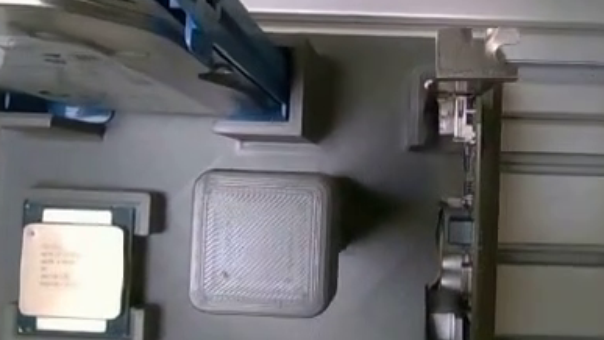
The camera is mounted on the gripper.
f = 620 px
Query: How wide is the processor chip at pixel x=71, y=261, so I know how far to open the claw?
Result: Just about 0.043 m.
